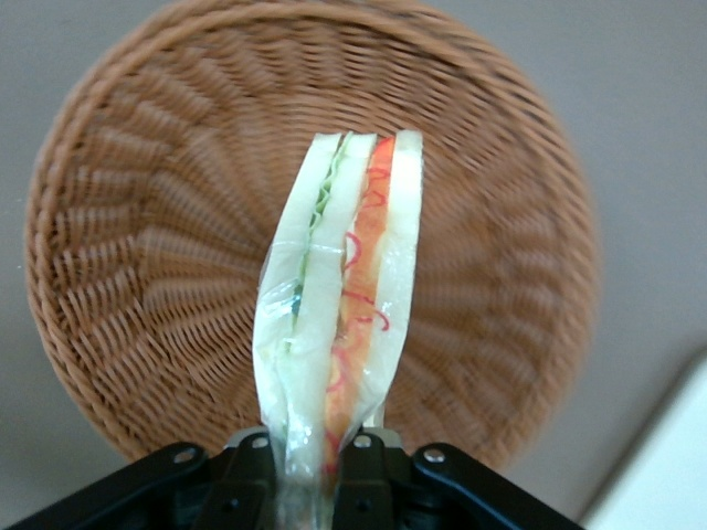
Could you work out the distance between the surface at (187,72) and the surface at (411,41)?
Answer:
~0.109 m
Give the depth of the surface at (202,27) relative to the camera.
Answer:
~0.189 m
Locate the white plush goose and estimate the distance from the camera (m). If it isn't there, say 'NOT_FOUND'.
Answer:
NOT_FOUND
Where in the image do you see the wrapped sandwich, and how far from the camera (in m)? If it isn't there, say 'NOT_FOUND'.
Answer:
(343,298), 0.139 m
